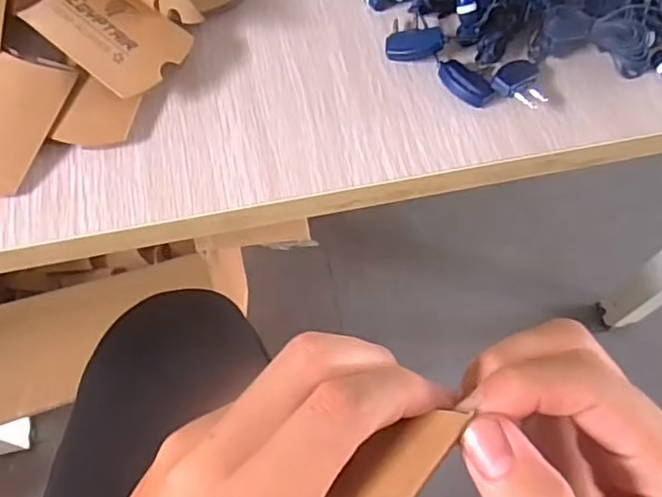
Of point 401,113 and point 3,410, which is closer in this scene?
point 401,113

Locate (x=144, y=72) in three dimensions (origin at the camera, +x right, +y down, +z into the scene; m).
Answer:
(-0.103, -0.097, 0.340)

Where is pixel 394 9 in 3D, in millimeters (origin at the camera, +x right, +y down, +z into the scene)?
(40, -151, 388)

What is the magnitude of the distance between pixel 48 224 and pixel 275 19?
0.185 m

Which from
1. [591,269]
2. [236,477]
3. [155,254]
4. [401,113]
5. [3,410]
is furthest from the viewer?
[591,269]

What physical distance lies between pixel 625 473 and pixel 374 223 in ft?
3.117

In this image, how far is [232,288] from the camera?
3.326ft

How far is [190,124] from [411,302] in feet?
2.771

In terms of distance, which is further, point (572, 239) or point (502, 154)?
point (572, 239)

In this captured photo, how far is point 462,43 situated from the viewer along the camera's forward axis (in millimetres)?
372

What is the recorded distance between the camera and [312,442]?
0.534 feet

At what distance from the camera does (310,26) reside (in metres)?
0.387

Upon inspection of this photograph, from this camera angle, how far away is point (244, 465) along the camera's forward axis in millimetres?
166

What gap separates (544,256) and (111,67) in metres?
0.950

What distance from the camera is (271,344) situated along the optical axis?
1.074 metres

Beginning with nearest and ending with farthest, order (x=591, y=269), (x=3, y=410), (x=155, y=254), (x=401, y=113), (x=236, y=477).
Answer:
(x=236, y=477)
(x=401, y=113)
(x=3, y=410)
(x=155, y=254)
(x=591, y=269)

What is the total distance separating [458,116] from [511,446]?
0.231 meters

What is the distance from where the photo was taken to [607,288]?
110.1cm

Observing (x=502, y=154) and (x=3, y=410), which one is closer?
(x=502, y=154)

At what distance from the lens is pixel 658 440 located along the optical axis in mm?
180

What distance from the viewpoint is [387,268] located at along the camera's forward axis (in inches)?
44.82

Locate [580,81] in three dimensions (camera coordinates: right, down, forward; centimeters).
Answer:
(15.1, -10.1, 37.2)

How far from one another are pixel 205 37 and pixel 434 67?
0.141 m
